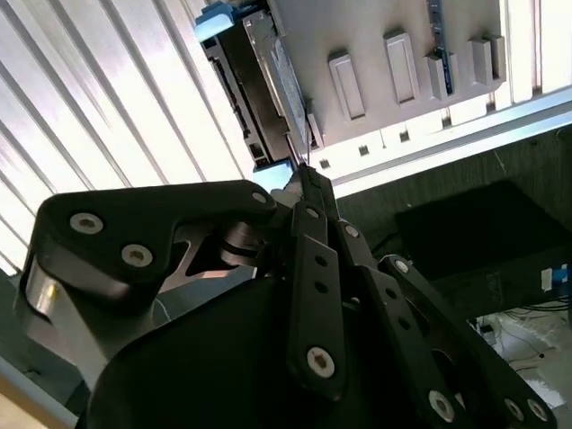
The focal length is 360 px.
[INFO] measured depth of the spot at [27, 206] (centimeters): 38.3
[INFO] farther one between the spot at [315, 386] and the spot at [355, 123]: spot at [355, 123]
[INFO] depth to the spot at [505, 75] (centimeters): 27.7
